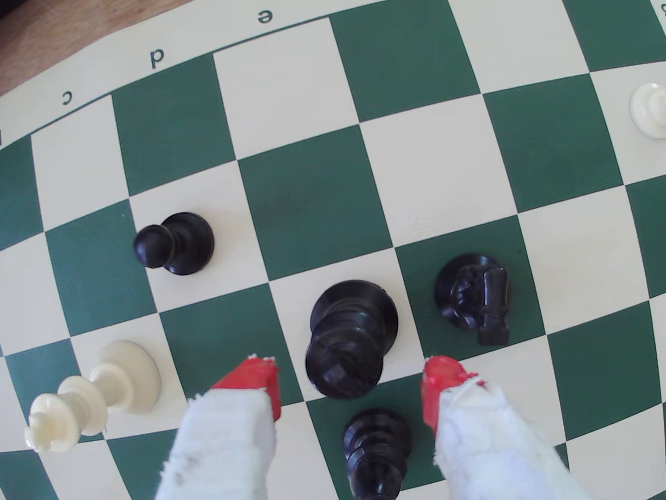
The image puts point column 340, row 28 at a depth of 16.3 centimeters.
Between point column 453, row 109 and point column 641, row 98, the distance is 6.2 centimeters.
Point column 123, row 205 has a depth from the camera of 17.0 centimeters.
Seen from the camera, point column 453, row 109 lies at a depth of 16.1 centimeters.
